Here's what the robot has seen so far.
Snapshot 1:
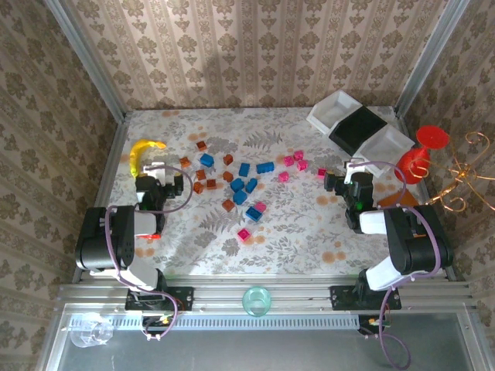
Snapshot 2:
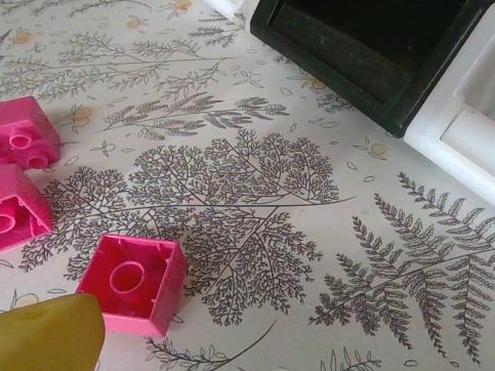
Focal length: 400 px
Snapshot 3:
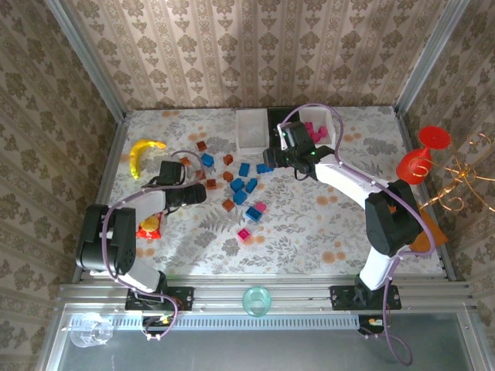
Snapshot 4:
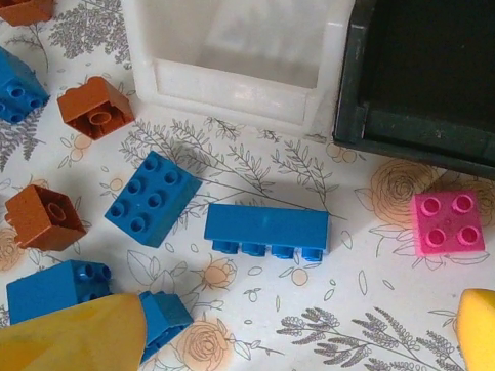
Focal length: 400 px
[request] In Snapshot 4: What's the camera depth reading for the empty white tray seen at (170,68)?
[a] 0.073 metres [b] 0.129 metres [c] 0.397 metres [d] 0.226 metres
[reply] [d] 0.226 metres
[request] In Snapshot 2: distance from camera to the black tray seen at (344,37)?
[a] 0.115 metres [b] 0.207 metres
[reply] [b] 0.207 metres
